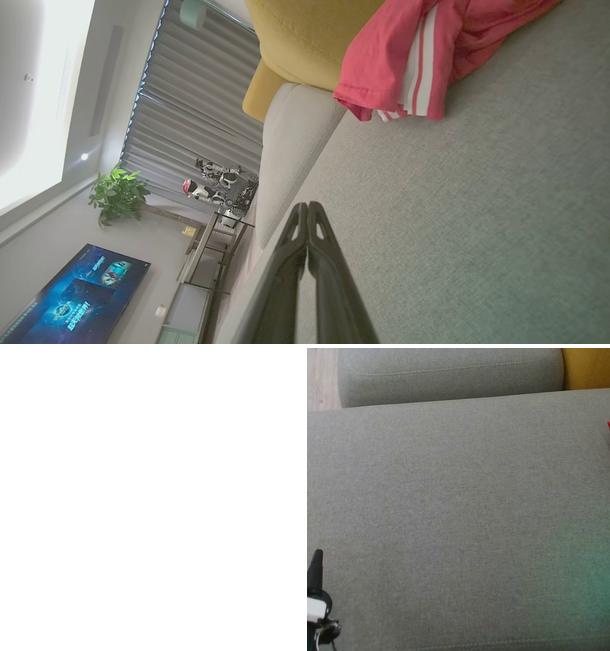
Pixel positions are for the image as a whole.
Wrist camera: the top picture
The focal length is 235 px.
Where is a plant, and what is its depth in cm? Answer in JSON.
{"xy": [116, 193], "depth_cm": 307.4}
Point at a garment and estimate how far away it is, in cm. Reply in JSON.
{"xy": [410, 52], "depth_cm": 19.2}
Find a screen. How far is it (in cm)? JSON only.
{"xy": [71, 296], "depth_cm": 212.1}
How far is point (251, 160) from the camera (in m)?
4.028
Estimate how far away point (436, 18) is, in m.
0.169
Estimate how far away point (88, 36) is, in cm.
239.8
